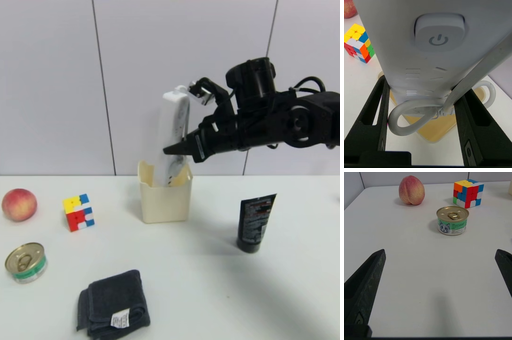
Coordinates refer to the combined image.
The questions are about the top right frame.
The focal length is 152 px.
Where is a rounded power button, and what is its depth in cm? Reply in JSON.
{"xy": [439, 31], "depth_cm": 5.6}
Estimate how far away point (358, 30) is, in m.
0.33
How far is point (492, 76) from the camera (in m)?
0.30
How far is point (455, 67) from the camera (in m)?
0.08
